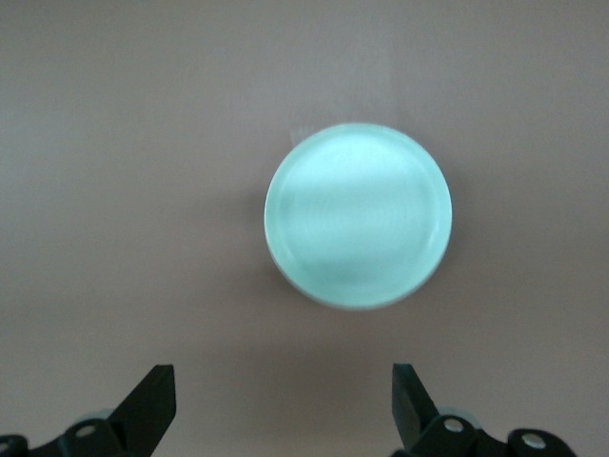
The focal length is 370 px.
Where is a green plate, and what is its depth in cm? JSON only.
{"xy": [358, 209], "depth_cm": 37.3}
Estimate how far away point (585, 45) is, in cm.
32.3
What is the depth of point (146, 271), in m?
0.410
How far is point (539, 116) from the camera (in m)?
0.341
